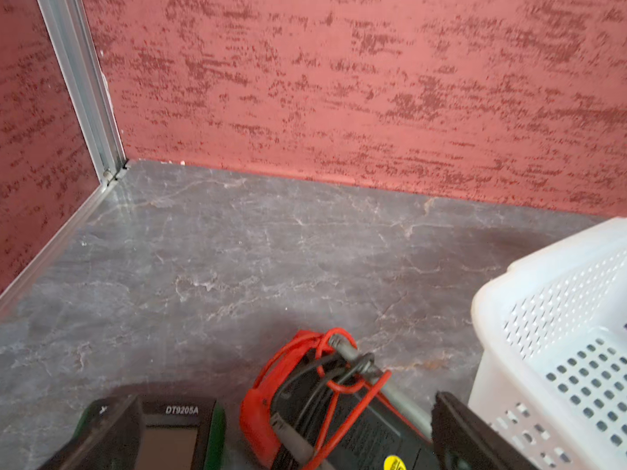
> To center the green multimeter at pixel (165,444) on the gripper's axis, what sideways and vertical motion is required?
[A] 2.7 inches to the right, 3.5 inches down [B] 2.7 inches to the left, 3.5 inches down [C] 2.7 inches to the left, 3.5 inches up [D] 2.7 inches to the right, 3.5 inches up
B
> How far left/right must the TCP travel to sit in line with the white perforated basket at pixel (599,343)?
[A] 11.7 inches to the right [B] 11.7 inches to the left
A
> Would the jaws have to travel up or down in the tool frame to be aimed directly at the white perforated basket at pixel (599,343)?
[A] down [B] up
A
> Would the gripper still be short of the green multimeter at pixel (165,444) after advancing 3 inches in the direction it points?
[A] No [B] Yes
A
